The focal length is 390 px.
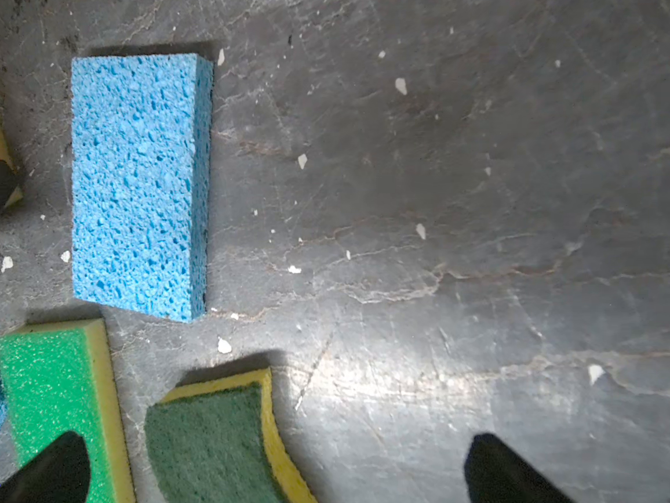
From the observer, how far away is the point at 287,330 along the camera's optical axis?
0.190 meters

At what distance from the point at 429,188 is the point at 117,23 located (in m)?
0.176

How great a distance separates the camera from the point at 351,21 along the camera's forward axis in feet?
0.533

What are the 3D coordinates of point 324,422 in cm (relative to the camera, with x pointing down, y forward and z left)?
(7.6, 19.3, 0.7)

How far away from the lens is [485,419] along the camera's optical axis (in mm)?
177

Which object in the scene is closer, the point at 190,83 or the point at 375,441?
the point at 190,83

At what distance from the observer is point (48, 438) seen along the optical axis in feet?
0.690

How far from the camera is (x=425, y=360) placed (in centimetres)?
17.8

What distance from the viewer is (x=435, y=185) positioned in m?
0.166

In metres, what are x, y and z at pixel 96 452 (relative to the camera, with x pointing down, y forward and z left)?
(0.104, 0.205, 0.133)

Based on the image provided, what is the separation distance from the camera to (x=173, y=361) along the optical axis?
0.207 meters

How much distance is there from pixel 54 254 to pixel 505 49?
252mm

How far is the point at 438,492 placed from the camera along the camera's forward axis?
186 millimetres

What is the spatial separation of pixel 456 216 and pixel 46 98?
22.9 centimetres

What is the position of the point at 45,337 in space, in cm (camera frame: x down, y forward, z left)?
(4.6, 20.1, 16.4)

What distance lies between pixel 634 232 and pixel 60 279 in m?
0.280

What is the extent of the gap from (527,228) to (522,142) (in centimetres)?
3.1

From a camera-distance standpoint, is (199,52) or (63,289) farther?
(63,289)

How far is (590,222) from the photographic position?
0.158 m

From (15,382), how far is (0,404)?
40 millimetres
